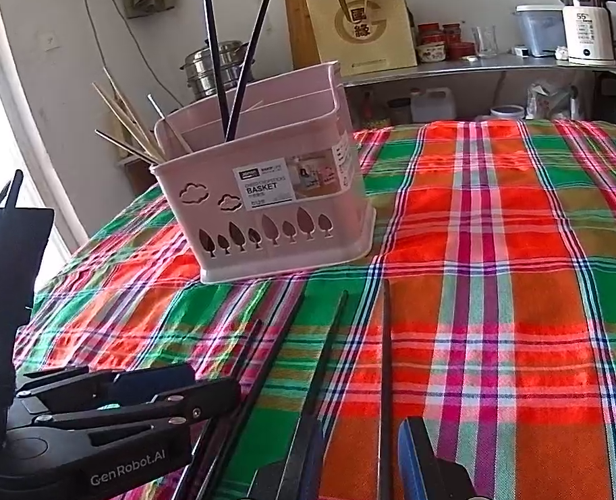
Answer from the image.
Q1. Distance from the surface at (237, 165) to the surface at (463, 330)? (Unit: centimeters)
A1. About 18.5 centimeters apart.

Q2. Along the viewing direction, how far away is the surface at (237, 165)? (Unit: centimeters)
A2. Around 28.7 centimeters.

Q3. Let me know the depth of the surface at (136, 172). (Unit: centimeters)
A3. The depth is 158.5 centimeters.

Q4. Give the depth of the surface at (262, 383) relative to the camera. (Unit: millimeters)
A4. Maybe 223 millimeters.

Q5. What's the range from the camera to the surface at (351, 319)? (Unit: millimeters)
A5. I'd say 249 millimeters.

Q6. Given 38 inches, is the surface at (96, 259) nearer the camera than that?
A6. Yes

